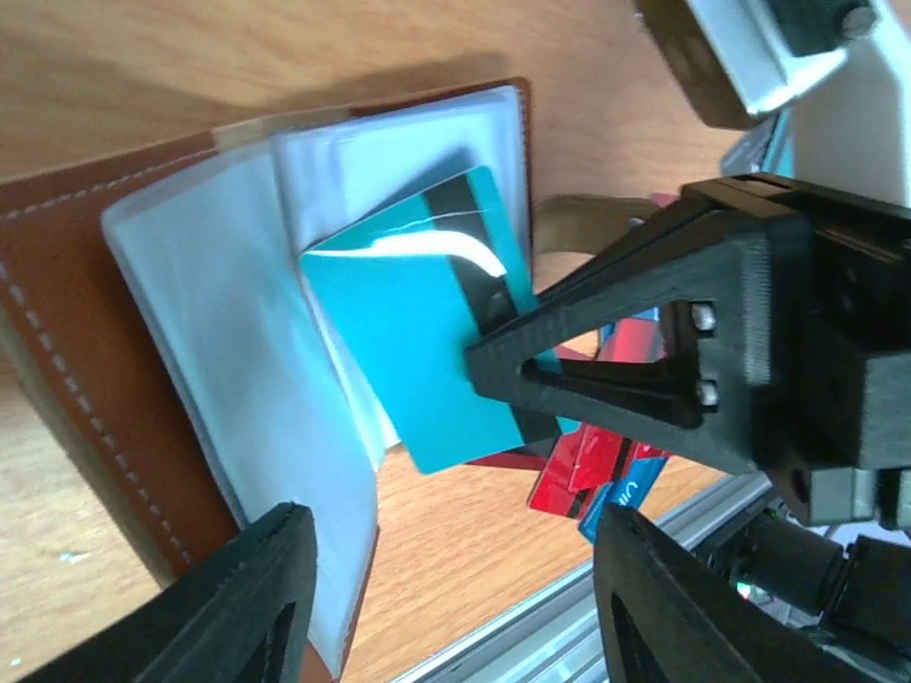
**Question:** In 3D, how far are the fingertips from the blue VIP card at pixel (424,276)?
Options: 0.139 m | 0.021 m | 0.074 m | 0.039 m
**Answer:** 0.074 m

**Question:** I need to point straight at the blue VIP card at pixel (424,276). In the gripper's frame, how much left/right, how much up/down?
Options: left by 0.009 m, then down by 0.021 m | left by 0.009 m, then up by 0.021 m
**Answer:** left by 0.009 m, then up by 0.021 m

